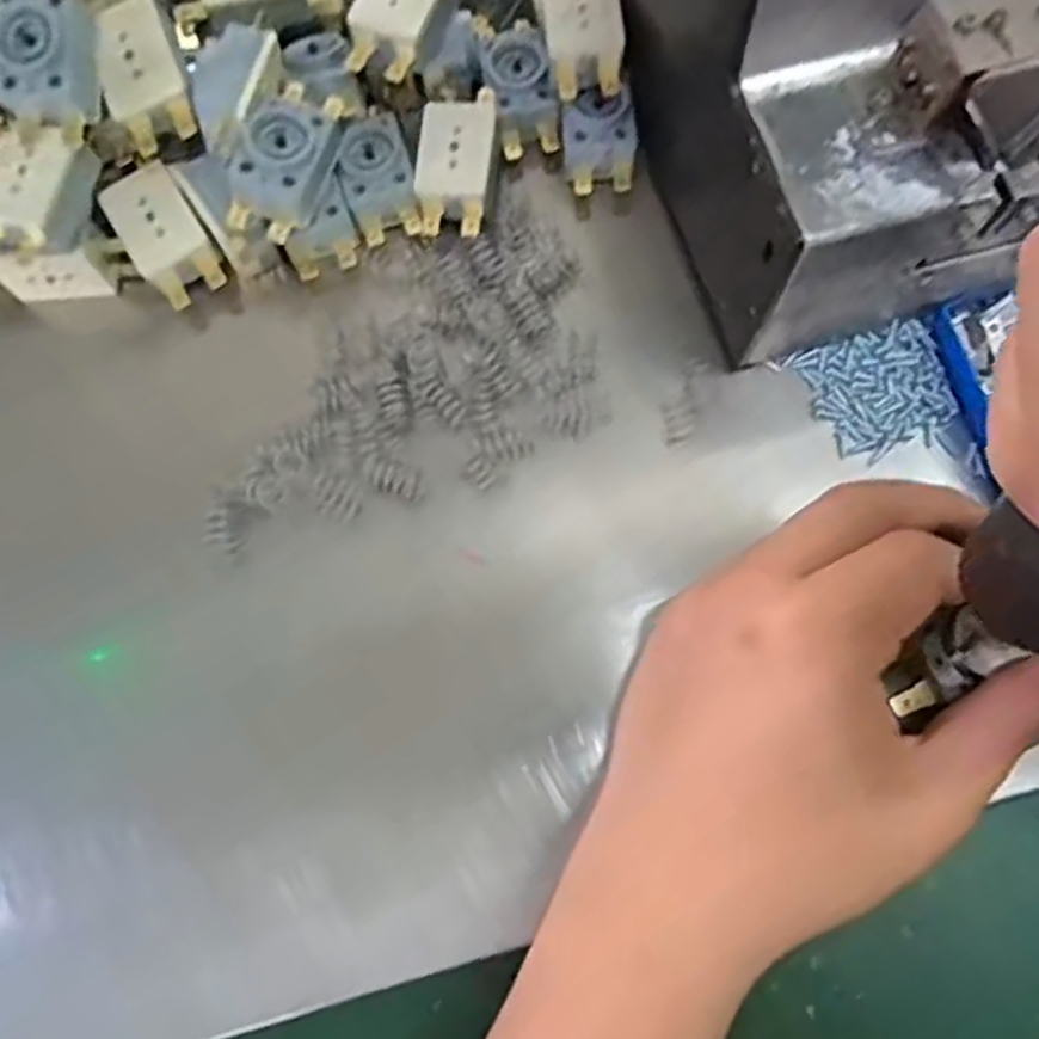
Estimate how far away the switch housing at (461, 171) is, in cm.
31.4
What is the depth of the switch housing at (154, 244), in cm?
30.8
